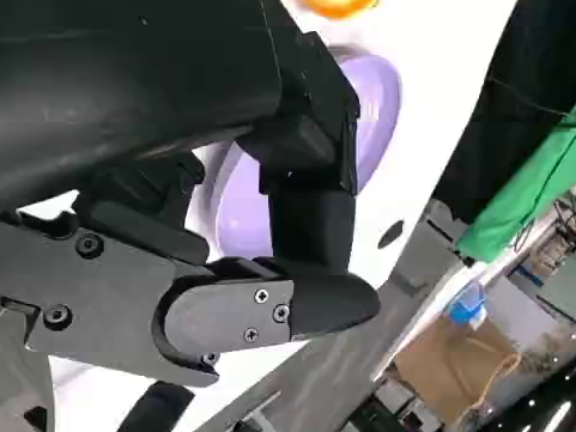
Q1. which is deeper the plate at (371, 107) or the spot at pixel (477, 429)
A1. It's the spot at pixel (477, 429).

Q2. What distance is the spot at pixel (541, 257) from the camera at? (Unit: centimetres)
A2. The depth is 658 centimetres.

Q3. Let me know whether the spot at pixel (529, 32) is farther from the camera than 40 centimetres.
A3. yes

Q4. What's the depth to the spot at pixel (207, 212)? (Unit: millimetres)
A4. The camera is 356 millimetres from the spot at pixel (207, 212).

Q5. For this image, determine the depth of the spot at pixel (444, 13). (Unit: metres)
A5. Around 0.41 metres.

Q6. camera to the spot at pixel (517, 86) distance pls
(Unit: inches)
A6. It's roughly 29 inches from the lens.

